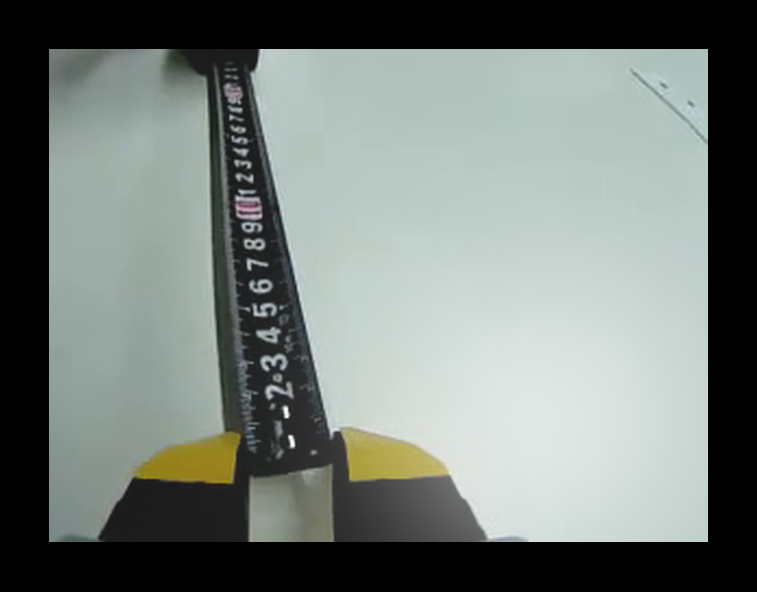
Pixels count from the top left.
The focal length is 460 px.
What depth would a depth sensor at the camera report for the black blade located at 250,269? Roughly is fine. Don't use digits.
One hundred sixty-three millimetres
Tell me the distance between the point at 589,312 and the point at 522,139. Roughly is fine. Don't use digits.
One hundred twenty-three millimetres
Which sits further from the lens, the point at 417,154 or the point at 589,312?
The point at 417,154
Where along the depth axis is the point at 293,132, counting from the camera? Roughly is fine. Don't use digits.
Two hundred thirty-two millimetres
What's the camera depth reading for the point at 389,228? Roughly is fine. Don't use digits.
Two hundred one millimetres
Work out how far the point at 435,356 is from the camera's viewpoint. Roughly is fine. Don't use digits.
One hundred sixty-nine millimetres
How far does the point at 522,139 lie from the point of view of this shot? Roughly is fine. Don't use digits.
Two hundred fifty-nine millimetres
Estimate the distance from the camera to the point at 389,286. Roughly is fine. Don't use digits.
One hundred eighty-three millimetres
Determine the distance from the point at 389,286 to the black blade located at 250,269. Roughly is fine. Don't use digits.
Fifty-five millimetres
